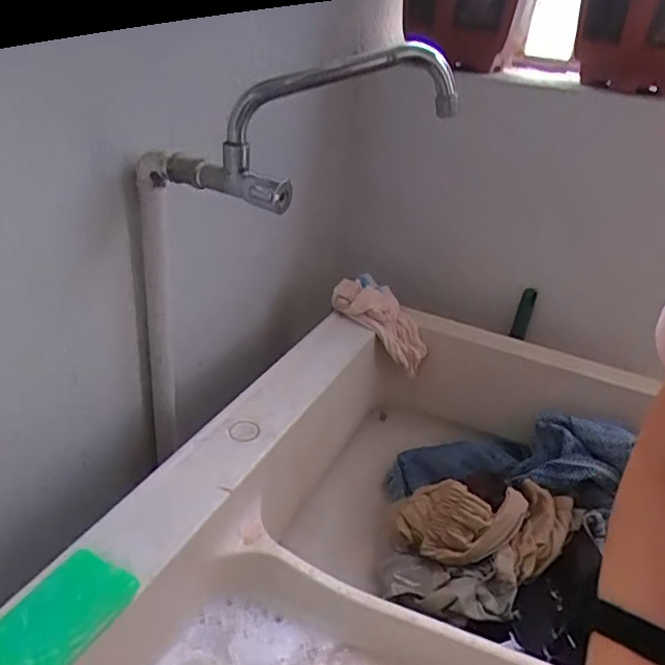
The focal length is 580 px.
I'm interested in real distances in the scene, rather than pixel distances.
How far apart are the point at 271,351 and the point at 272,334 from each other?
4.0 cm

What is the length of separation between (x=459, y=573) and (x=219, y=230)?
0.49 m

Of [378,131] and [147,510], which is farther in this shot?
[378,131]

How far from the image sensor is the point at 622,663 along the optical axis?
0.38 meters

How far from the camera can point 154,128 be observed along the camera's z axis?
576 millimetres

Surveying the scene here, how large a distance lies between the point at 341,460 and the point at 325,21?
0.62m

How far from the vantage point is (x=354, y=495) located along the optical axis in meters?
0.83

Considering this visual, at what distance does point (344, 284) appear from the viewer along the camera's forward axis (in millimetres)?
899

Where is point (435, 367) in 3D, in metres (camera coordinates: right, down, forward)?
(0.170, 0.057, 0.949)

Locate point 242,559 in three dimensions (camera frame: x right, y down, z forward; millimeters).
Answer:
(-90, 229, 582)

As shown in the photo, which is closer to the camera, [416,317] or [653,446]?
[653,446]

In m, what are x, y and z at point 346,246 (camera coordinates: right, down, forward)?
(0.023, -0.145, 0.964)

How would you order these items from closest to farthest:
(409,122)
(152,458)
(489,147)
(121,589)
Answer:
(121,589) → (152,458) → (409,122) → (489,147)

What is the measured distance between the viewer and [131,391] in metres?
0.71

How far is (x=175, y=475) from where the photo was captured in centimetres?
58.0

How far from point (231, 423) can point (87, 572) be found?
23.3 cm

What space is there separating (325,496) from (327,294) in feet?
1.18

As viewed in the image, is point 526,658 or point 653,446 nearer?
point 653,446

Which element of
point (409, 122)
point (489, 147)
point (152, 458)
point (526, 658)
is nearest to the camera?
point (526, 658)

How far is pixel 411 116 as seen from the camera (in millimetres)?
875

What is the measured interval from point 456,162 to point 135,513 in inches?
30.82

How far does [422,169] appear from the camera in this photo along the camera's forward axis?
972 mm

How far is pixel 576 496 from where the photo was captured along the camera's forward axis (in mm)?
764
